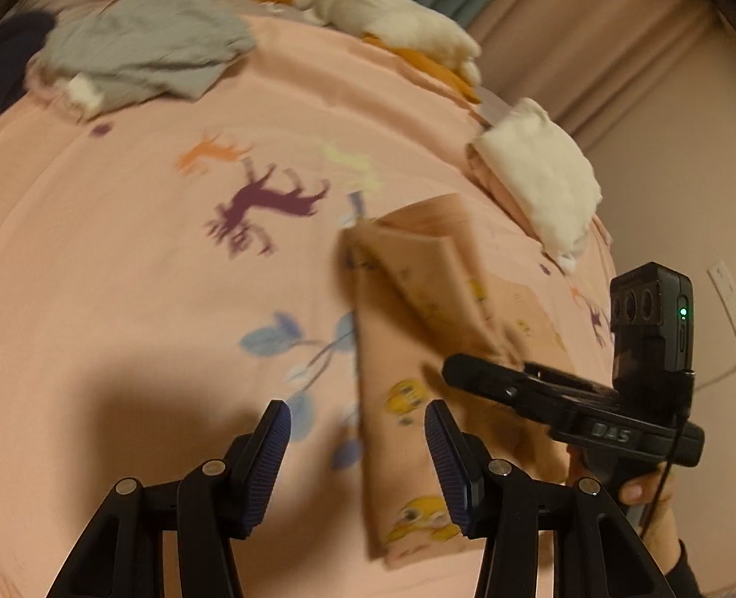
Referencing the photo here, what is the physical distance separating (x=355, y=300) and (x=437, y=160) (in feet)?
1.162

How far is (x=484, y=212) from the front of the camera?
0.436 meters

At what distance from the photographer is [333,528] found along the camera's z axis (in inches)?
4.91

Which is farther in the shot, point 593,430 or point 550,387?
point 550,387

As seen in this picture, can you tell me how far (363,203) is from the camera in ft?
0.961

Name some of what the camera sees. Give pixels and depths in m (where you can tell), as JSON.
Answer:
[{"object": "peach garment", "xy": [415, 333], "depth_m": 0.199}, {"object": "crumpled grey garment", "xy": [143, 51]}, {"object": "white plush goose", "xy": [390, 16]}, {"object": "pink bedsheet", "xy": [107, 282], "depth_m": 0.134}, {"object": "curtain", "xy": [594, 51]}, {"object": "white folded cloth", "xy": [543, 179], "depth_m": 0.450}]

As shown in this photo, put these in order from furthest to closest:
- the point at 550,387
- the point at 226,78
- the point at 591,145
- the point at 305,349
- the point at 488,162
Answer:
1. the point at 591,145
2. the point at 488,162
3. the point at 226,78
4. the point at 305,349
5. the point at 550,387

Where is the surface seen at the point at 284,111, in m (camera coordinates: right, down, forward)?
(-0.100, -0.234, 0.332)

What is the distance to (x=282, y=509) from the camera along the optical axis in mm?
120

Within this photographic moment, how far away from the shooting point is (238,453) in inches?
3.14

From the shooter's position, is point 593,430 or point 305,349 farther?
point 305,349

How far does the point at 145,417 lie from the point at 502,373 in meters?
0.176

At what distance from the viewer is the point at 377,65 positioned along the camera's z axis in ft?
1.332

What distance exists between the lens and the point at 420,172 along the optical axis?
404mm

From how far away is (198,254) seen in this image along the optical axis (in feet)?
0.583

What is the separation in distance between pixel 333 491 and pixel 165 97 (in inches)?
15.90

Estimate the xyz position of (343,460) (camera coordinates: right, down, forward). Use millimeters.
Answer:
(-13, 85, 152)

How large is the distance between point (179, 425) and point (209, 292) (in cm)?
7.9
